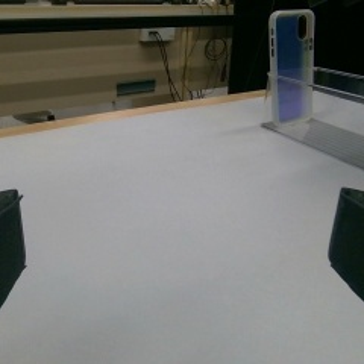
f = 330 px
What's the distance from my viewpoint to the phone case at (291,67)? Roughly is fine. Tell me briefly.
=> Approximately 466 millimeters.
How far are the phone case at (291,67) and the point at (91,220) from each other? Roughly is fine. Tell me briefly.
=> approx 354 millimeters
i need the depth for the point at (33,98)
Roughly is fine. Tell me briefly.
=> The point at (33,98) sits about 1366 millimeters away.
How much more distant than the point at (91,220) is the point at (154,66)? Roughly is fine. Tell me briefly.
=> 1354 millimeters more distance.
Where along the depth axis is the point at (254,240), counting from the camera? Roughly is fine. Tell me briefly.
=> 256 millimeters or so.
